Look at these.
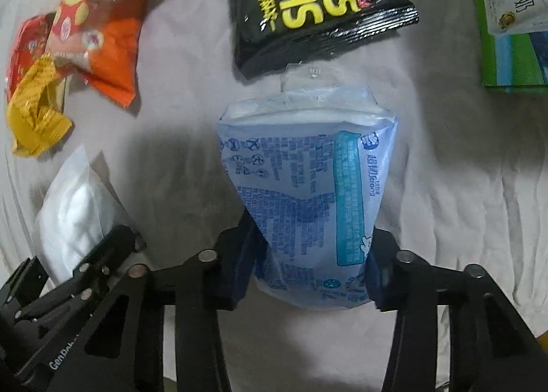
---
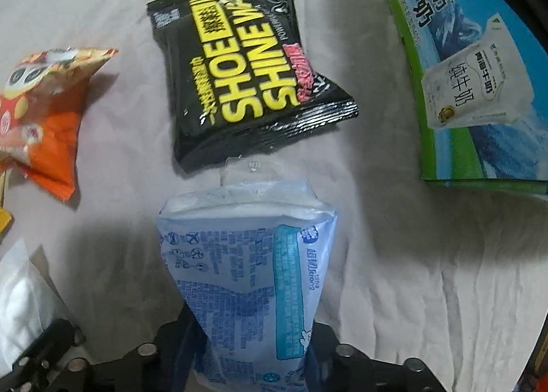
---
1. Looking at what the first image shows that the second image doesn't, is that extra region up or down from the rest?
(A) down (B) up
(A)
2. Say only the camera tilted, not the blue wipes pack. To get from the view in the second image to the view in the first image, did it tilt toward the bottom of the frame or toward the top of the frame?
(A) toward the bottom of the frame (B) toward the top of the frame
(A)
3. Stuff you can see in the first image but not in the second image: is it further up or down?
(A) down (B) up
(A)
